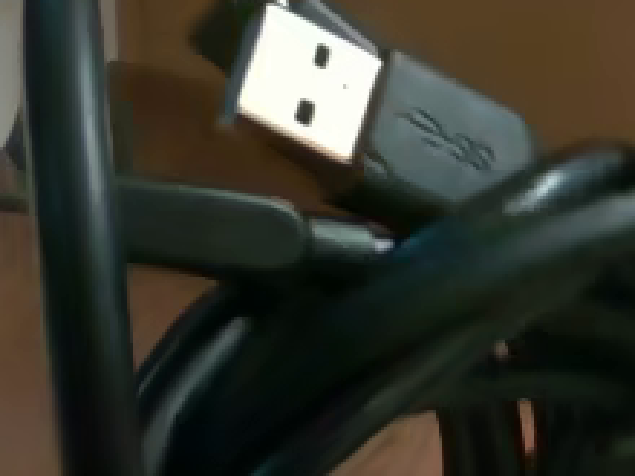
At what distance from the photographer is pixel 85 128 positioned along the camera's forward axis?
2.91 inches

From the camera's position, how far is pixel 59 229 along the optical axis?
0.074 m

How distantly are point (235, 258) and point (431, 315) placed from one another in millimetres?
22

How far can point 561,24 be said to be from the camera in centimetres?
82.9

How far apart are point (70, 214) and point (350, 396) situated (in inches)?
1.72

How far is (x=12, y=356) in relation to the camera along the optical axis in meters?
0.621

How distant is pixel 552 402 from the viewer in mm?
131

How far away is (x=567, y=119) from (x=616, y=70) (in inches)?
2.31

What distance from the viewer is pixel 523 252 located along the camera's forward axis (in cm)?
11.0

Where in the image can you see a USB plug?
(321, 79)

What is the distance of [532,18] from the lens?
2.737ft

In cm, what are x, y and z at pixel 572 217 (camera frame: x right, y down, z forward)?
(2.8, -0.2, 11.5)

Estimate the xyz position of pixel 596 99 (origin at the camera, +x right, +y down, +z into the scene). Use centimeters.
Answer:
(22.8, -11.6, 85.4)

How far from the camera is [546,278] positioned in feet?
0.366

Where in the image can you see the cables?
(365, 419)
